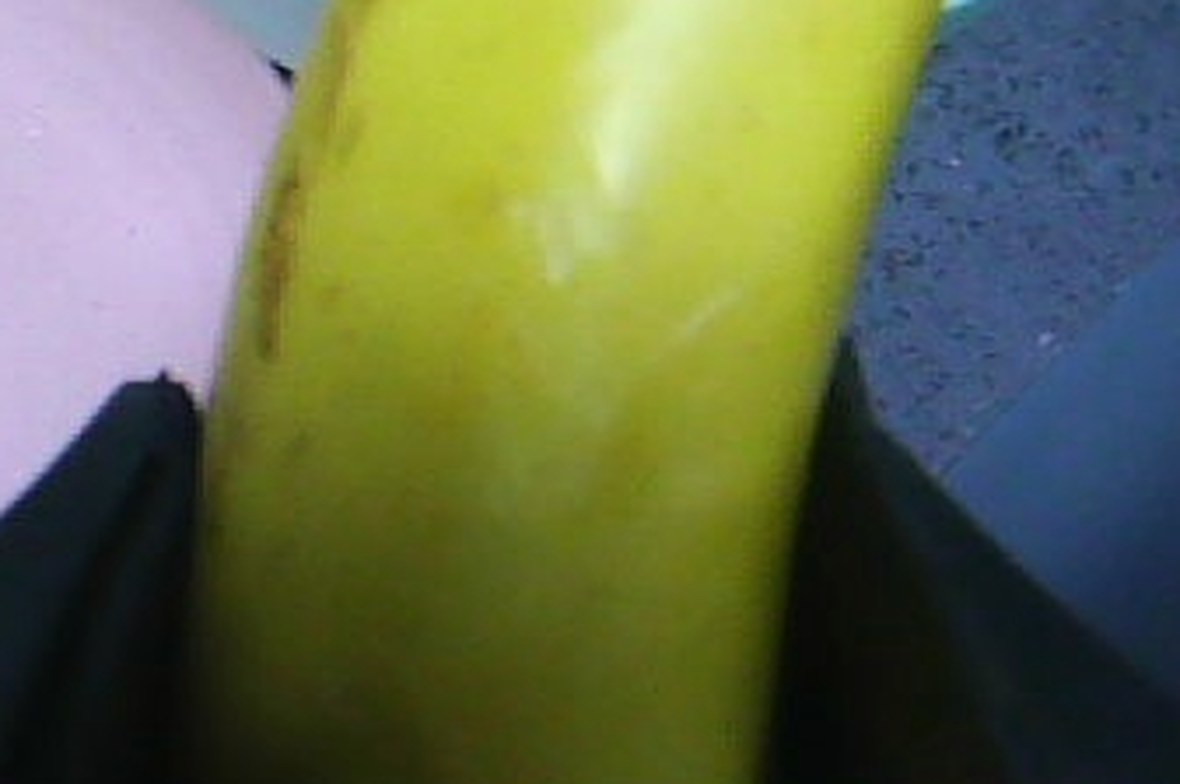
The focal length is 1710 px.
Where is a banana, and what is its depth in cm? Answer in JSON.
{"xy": [607, 78], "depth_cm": 9.8}
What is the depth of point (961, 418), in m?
0.283
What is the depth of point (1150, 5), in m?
0.321
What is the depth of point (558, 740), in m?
0.097
